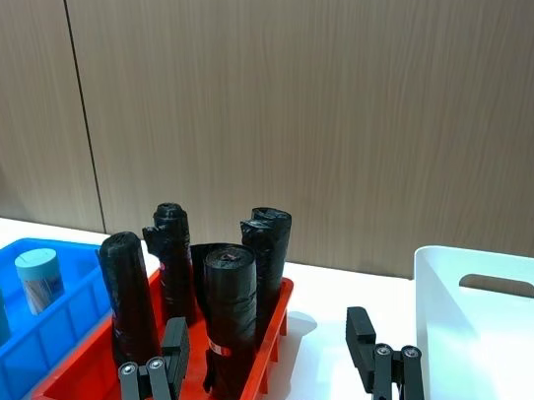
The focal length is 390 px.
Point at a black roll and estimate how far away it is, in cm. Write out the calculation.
Location: (134, 329)
Endpoints: (110, 301), (149, 295)
Size in the image = √((149 - 110)² + (301 - 295)²) = 39 px
Real size ≈ 3.7 cm
Distance = focal length · real size / size in the image = 390 · 3.7 / 39 = 37.0 cm
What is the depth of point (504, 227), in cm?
53.0
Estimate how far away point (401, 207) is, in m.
0.566
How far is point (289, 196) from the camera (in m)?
0.615
